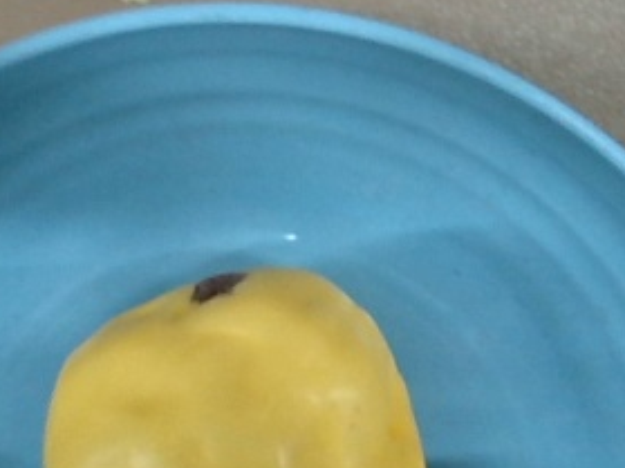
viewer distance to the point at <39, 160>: 0.16 meters
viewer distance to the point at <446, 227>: 0.16 meters
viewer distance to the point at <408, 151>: 0.15 meters
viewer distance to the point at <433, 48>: 0.14 meters
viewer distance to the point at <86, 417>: 0.12 meters
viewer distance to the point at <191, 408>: 0.12 meters
